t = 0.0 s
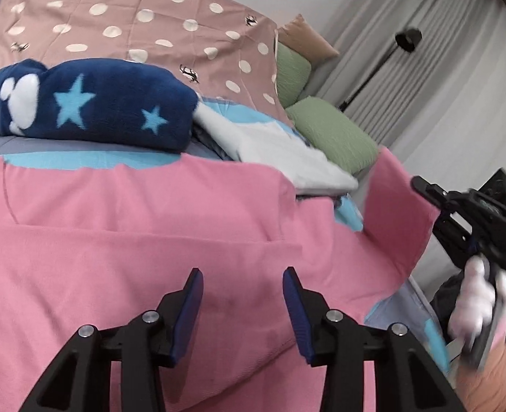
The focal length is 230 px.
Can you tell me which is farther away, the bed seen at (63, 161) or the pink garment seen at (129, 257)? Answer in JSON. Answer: {"value": "bed"}
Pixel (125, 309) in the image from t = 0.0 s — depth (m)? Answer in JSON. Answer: {"value_m": 0.096}
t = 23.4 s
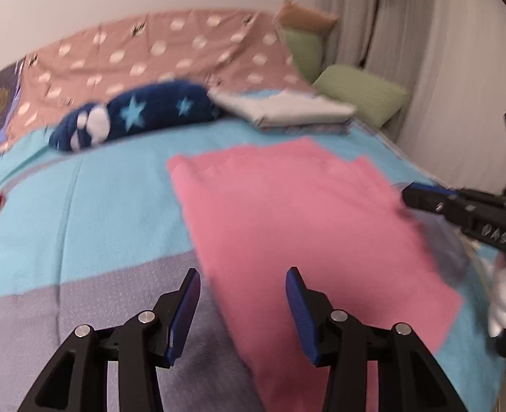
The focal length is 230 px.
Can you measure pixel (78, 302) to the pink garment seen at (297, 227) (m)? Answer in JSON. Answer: {"value_m": 0.178}
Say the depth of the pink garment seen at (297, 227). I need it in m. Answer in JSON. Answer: {"value_m": 0.183}
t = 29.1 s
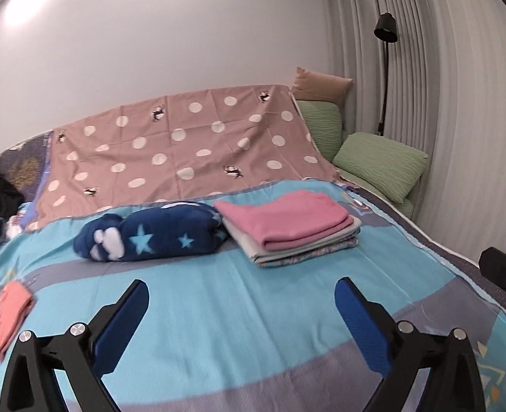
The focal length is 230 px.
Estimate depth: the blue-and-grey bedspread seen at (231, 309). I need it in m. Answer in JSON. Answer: {"value_m": 0.268}
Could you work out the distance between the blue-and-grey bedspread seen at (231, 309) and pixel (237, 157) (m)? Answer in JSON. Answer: {"value_m": 0.797}
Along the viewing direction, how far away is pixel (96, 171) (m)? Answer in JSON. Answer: {"value_m": 0.827}
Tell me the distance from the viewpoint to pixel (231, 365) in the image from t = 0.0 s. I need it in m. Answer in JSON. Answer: {"value_m": 0.103}
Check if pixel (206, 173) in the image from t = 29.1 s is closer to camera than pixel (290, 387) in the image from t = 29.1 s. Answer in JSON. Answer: {"value": false}
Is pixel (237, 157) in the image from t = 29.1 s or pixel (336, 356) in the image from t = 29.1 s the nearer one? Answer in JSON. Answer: {"value": "pixel (336, 356) in the image from t = 29.1 s"}
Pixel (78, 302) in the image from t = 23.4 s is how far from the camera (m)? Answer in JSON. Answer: {"value_m": 0.109}
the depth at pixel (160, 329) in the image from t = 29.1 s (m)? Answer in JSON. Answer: {"value_m": 0.231}
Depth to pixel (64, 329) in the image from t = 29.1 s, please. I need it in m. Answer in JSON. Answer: {"value_m": 0.199}
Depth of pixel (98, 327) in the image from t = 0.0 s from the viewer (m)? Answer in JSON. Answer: {"value_m": 0.080}
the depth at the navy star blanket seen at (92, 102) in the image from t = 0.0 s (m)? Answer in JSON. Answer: {"value_m": 0.161}
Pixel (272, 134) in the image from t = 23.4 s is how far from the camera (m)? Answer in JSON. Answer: {"value_m": 0.333}
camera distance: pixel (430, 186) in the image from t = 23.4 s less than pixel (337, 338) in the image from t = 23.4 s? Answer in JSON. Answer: {"value": false}
